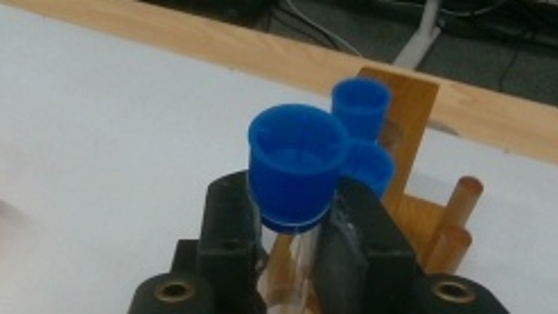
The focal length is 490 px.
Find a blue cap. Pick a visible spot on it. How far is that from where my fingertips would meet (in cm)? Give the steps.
Where the fingertips would meet: pixel (275, 217), depth ≈ 11.2 cm
Blue cap: pixel (299, 138), depth ≈ 7.5 cm
Ahead = object depth - fingertip depth = 7.5 - 11.2 = -3.7 cm
Right of the fingertips ≈ 0.1 cm
Down from the fingertips ≈ -1.4 cm
Distance = √(ahead² + right² + down²) = √((-3.7)² + 0.1² + (-1.4)²) = 4.0 cm
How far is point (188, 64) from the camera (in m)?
0.39
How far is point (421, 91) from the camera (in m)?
0.21
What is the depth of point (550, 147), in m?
0.34
